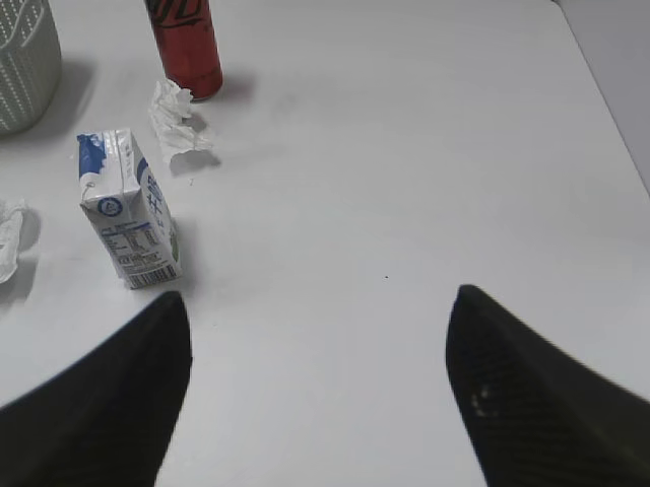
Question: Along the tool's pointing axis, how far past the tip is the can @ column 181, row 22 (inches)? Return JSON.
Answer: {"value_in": 15.1}

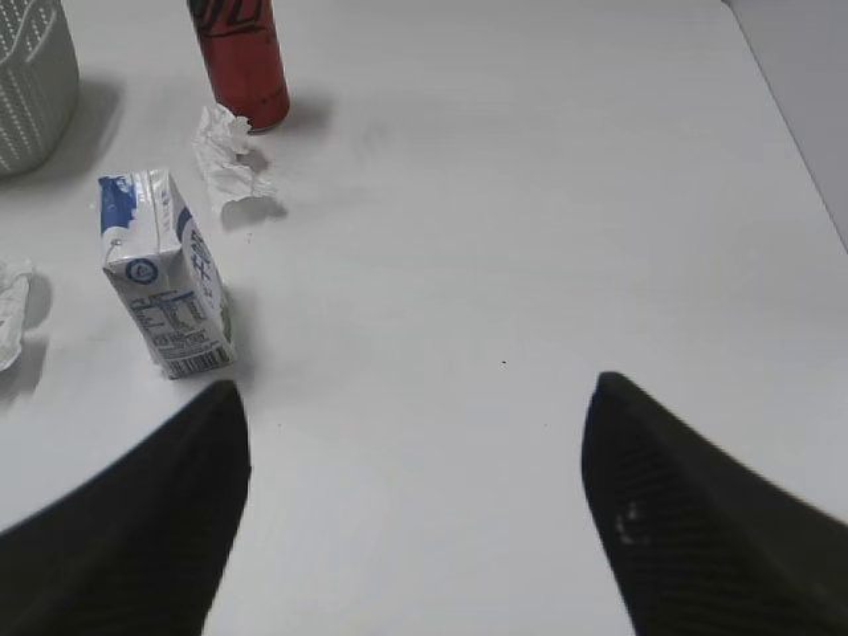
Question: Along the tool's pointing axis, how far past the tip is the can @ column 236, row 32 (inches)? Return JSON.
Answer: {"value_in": 15.1}

